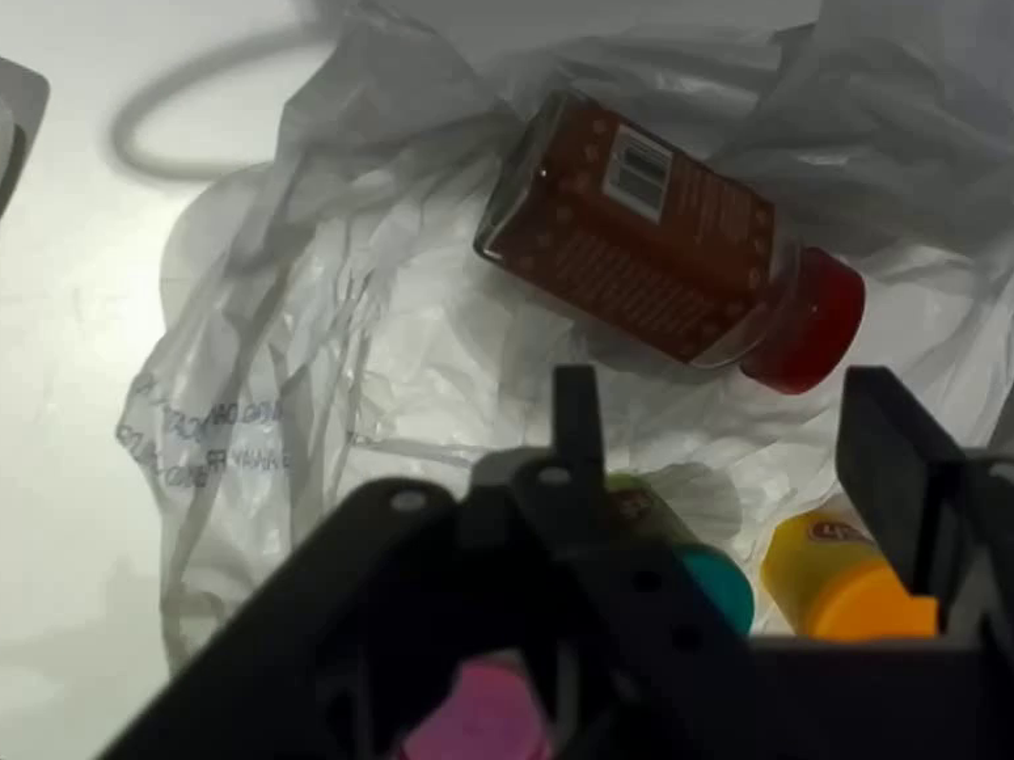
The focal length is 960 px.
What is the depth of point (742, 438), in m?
0.30
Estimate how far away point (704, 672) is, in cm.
8.2
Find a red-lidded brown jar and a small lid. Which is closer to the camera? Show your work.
Red-lidded brown jar: at (642, 237), depth ~ 23.5 cm
Small lid: at (793, 358), depth ~ 27.8 cm
Depths: 23.5 < 27.8
Answer: red-lidded brown jar
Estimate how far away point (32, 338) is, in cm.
28.4
